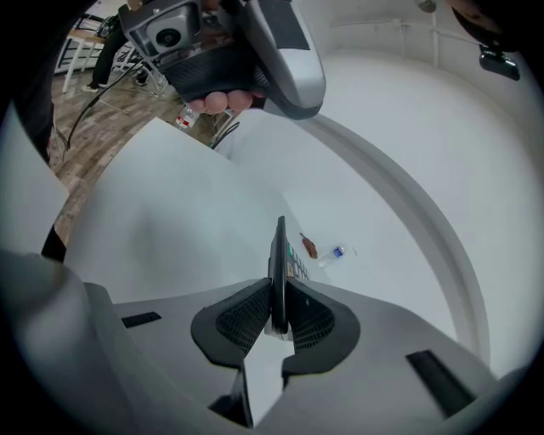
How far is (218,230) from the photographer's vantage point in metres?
0.312

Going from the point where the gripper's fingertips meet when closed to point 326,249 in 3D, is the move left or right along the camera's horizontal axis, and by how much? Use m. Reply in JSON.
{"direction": "right", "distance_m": 0.315}

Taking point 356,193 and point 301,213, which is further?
point 301,213

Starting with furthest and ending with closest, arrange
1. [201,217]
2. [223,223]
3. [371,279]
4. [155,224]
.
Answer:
[371,279], [223,223], [201,217], [155,224]

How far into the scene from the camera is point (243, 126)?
1626 millimetres

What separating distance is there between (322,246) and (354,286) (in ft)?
0.927

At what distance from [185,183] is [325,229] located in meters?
0.719

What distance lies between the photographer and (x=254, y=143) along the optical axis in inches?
55.15

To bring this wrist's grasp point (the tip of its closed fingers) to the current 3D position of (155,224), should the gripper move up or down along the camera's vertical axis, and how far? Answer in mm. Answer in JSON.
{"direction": "up", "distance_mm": 36}

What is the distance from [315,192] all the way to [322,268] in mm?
484

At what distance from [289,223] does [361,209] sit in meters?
0.418

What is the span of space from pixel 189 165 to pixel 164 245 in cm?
29.2

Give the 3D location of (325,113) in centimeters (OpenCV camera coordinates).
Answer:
(37.7, -75.2, 75.8)

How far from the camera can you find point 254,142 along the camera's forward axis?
1.406 meters

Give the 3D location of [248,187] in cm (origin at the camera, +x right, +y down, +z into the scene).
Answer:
(-12.3, -14.0, 61.5)

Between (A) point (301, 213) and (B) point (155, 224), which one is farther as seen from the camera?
(A) point (301, 213)

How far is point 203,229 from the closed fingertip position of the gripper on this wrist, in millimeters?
232

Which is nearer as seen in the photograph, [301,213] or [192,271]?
[192,271]

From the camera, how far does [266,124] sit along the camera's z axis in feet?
4.500

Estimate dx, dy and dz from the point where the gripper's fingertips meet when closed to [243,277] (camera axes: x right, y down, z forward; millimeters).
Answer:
(-64, 92, 173)

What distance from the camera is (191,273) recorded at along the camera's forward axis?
0.647 feet

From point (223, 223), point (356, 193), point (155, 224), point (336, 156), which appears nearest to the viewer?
point (155, 224)

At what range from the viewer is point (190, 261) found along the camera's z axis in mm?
210

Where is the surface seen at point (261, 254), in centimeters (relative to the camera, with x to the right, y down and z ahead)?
(-3.8, 11.9, 38.2)

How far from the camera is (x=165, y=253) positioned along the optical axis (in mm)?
179

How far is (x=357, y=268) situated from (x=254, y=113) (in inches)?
86.30

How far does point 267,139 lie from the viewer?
127.3 centimetres
